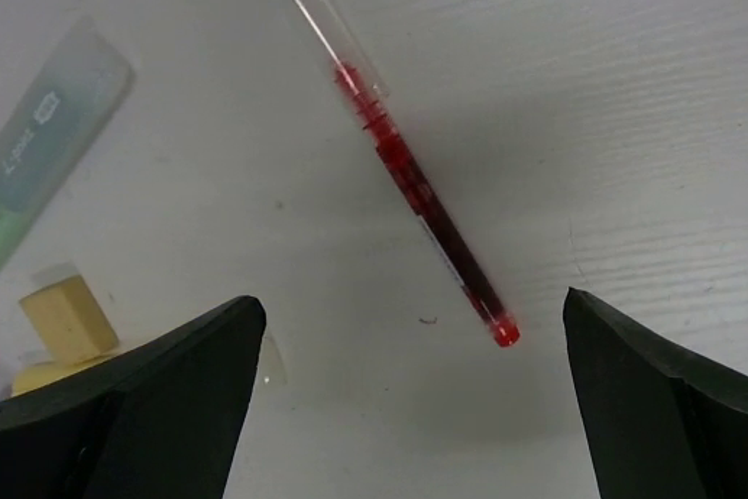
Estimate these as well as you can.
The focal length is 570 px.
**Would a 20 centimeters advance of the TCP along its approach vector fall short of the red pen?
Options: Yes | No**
No

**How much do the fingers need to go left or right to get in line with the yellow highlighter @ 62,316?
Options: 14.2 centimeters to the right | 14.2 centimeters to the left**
14.2 centimeters to the left

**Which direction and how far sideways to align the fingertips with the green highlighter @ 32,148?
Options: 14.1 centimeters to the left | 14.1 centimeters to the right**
14.1 centimeters to the left

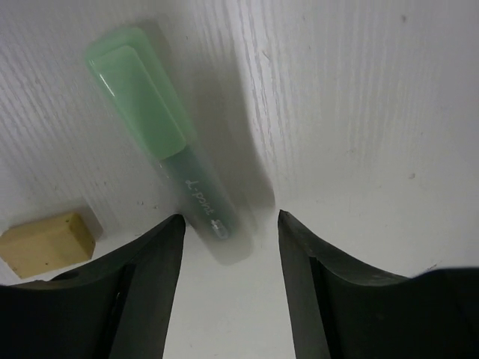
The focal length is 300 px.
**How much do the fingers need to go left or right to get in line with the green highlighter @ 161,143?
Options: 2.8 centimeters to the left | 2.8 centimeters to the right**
2.8 centimeters to the left

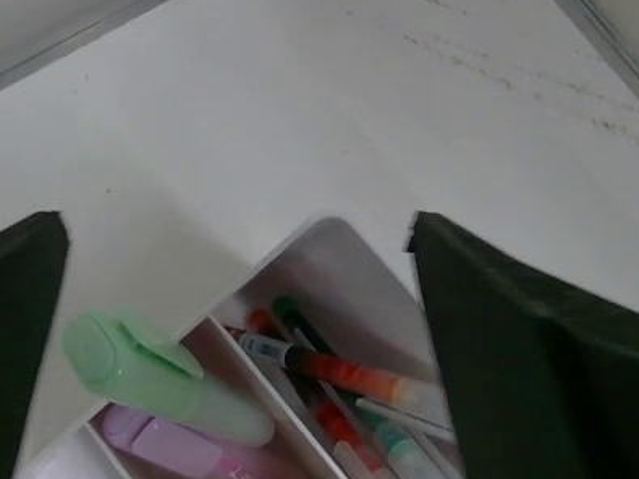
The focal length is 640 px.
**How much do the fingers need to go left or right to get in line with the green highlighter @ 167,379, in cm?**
1.9 centimeters to the left

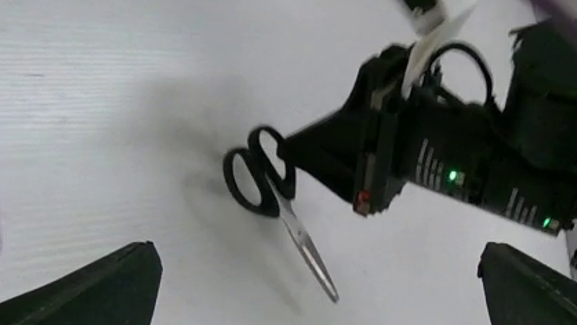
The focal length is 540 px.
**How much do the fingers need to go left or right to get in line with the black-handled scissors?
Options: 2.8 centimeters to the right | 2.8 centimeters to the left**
2.8 centimeters to the left

